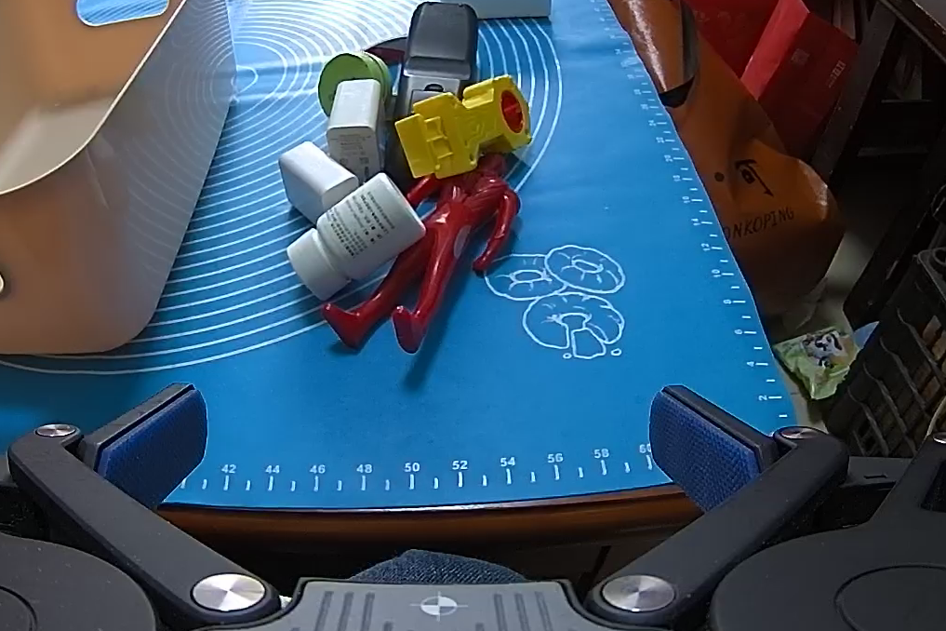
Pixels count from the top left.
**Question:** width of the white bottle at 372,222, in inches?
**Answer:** 1.4 in

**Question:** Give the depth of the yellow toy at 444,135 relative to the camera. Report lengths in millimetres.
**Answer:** 361 mm

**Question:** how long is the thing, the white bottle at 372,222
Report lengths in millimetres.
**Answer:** 63 mm

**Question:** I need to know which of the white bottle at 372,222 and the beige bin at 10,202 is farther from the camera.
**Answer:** The white bottle

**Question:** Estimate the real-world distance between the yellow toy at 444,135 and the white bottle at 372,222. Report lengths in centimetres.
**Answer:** 6.7 cm

